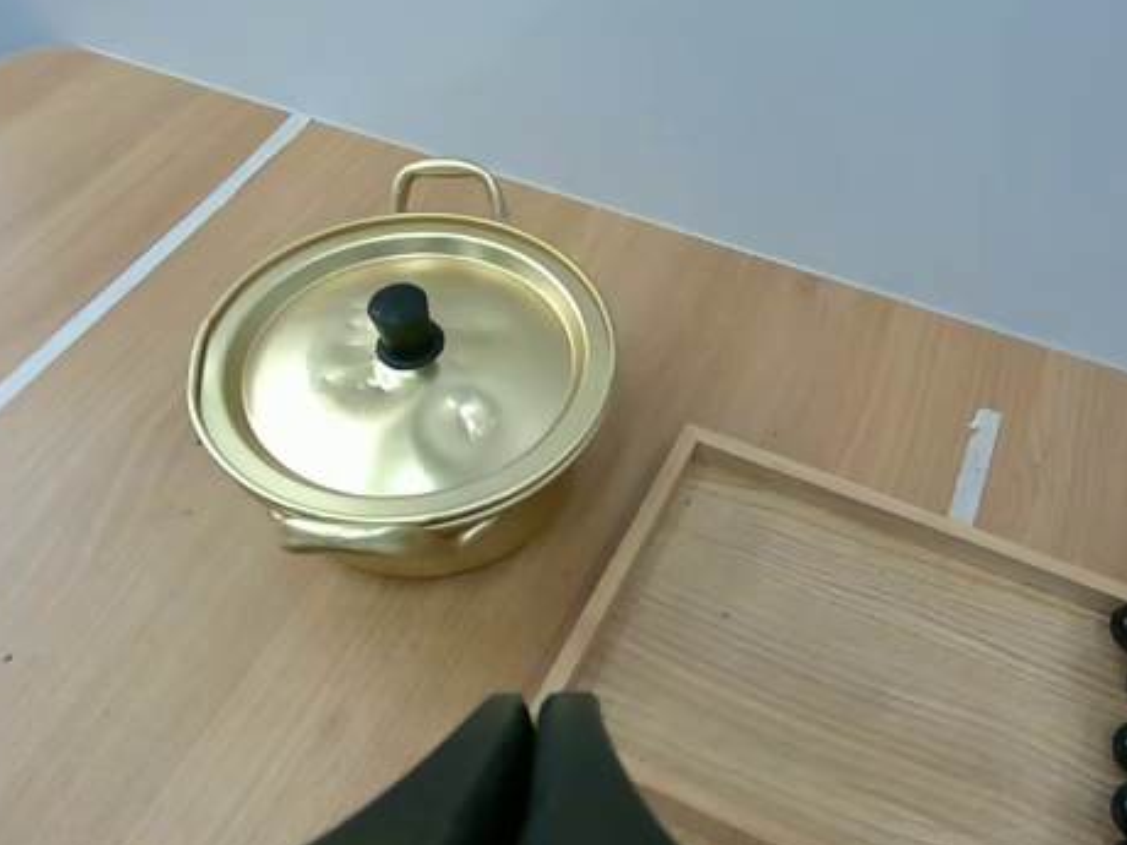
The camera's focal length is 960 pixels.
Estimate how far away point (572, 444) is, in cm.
36.2
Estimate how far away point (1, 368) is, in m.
0.471
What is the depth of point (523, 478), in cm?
35.2
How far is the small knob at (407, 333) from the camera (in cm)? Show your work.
Real span ≈ 3.3 cm
Opposite edges: (396, 285), (416, 369)
Apparent span = √((416 - 396)² + (369 - 285)²) = 86 px
Distance = focal length × real span / apparent span = 960 × 3.3 / 86 = 36.8 cm
